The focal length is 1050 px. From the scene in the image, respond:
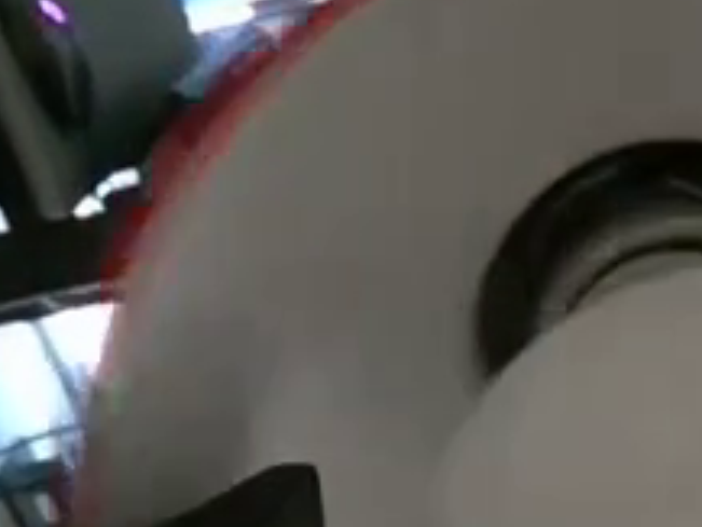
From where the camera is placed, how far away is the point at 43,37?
92.3 centimetres

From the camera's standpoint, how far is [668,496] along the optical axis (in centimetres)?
6.9

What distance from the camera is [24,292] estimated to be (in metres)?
0.586

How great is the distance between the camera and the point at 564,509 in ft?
0.238

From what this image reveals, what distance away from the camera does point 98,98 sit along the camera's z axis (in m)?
0.992

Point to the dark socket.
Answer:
(661, 227)

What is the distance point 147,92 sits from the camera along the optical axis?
3.539 feet

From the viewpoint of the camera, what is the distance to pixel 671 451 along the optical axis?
7.0cm

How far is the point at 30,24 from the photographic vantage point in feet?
3.003
